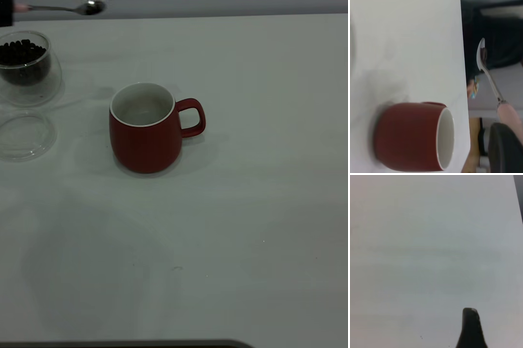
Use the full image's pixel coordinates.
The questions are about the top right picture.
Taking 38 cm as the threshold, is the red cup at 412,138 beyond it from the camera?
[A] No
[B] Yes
[A] No
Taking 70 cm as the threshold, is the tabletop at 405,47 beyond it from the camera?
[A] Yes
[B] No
[B] No
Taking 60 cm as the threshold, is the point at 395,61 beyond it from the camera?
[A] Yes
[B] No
[B] No
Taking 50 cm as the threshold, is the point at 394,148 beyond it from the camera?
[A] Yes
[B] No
[B] No
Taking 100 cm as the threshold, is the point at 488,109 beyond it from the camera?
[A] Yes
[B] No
[A] Yes
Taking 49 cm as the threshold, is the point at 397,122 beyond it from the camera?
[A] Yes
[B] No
[B] No
